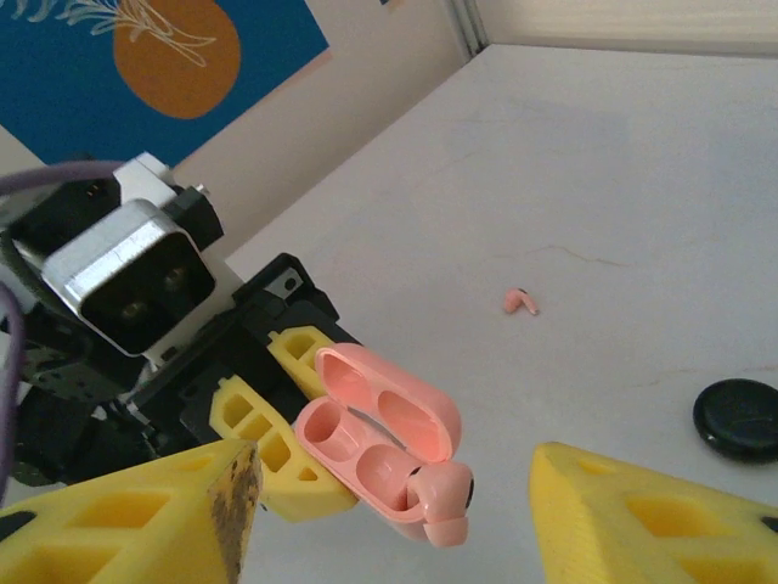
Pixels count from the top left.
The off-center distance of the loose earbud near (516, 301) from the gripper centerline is one hundred four millimetres right.
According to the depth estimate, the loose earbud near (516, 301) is four hundred two millimetres from the camera.
